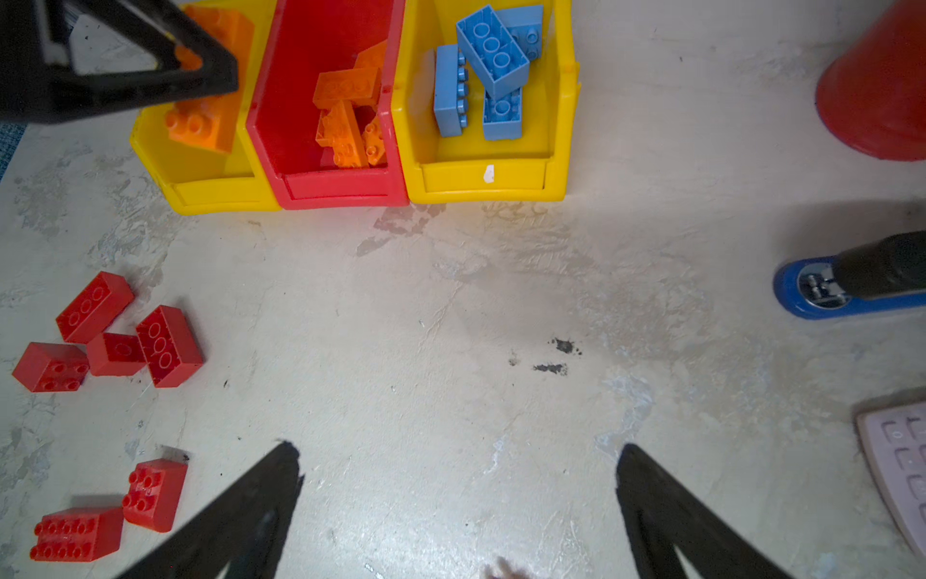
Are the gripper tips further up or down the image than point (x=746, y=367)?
In the image, the gripper tips appear further down.
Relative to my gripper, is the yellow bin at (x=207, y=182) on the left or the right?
That's left.
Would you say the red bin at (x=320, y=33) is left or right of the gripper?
Should be left.
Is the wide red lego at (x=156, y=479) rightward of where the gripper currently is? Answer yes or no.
No
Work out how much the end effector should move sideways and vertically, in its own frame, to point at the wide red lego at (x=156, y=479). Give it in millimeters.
It's 239mm to the left and 159mm down.
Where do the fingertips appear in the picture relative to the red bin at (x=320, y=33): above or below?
In the picture, the fingertips are below the red bin at (x=320, y=33).
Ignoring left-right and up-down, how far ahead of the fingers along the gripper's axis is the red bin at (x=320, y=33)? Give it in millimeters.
That'd be 320mm.
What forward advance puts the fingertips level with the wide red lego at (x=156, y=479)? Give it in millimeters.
Something like 108mm.
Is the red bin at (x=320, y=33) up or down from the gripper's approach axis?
In the end effector's frame, the vertical direction toward the red bin at (x=320, y=33) is up.
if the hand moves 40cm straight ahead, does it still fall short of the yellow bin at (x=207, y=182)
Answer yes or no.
No
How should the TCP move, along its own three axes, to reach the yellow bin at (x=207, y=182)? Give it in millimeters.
Move the gripper 223mm to the left, 33mm up and 244mm forward.
